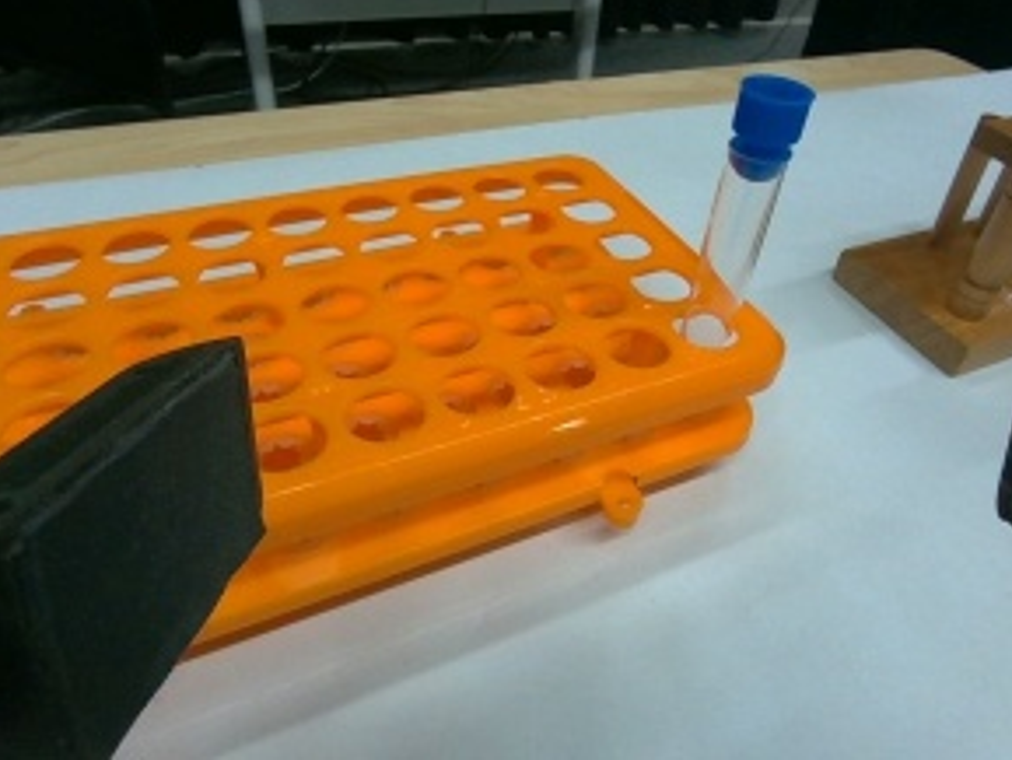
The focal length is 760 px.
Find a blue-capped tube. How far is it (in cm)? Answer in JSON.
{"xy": [775, 99], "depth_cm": 16.3}
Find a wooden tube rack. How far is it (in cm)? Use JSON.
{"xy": [898, 274], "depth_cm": 30.3}
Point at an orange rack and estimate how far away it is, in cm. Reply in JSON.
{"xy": [488, 394], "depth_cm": 18.9}
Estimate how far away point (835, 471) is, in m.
0.24
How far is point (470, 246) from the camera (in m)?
0.23
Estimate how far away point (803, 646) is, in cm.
19.3
